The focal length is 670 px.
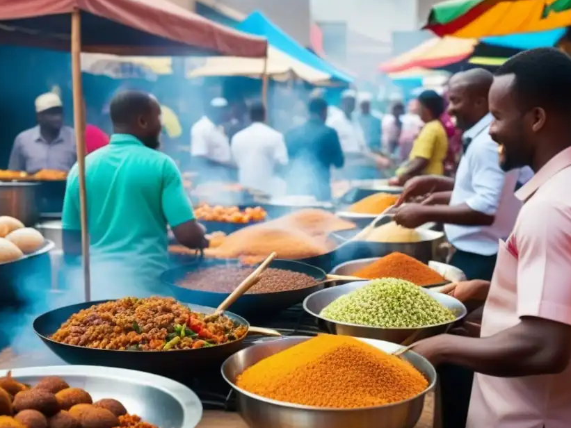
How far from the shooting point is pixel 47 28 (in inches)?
214

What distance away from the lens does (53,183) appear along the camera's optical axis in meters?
4.49

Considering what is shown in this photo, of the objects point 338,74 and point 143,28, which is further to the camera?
point 338,74

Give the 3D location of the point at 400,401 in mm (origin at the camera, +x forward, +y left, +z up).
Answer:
(1494, -253, -411)

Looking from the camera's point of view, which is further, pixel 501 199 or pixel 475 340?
pixel 501 199

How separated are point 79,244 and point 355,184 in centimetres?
497

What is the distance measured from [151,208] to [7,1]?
3.72 feet

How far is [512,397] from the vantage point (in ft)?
6.24

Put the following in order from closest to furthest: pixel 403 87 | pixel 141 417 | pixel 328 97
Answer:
1. pixel 141 417
2. pixel 328 97
3. pixel 403 87

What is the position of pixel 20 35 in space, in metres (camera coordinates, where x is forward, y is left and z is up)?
(5.72, 2.29, 1.54)

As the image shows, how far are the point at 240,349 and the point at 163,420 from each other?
44cm

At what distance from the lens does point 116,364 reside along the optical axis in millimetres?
1779

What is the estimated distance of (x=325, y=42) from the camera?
4458 centimetres

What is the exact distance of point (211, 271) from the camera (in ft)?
9.49

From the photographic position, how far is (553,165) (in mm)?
1747

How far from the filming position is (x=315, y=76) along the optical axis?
469 inches

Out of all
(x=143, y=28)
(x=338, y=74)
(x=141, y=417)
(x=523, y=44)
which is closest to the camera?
(x=141, y=417)

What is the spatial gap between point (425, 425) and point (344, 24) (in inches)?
1858

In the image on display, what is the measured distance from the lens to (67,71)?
30.0ft

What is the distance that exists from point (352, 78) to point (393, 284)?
696 inches

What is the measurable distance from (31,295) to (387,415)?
1.68 meters

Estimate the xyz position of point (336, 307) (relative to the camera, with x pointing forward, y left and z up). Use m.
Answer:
(2.31, -0.17, -0.32)

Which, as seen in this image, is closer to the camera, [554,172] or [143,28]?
[554,172]
